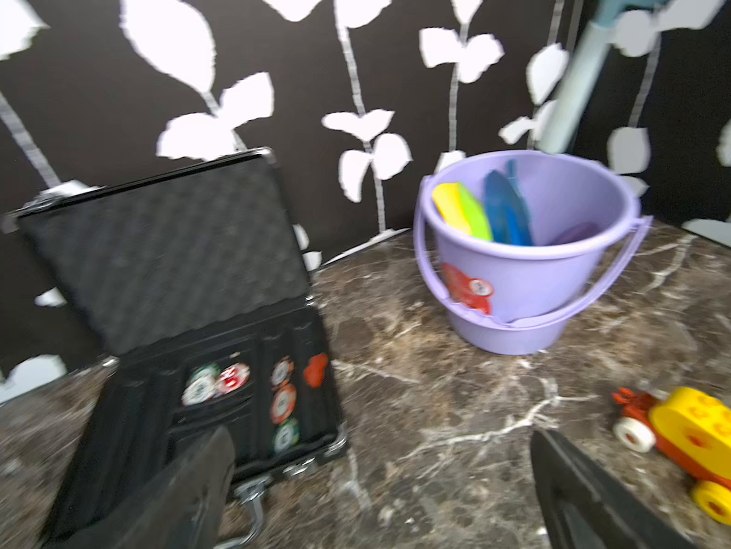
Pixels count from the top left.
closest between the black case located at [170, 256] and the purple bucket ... The purple bucket
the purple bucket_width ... 23.4 cm
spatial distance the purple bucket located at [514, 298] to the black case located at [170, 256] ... 42.2 cm
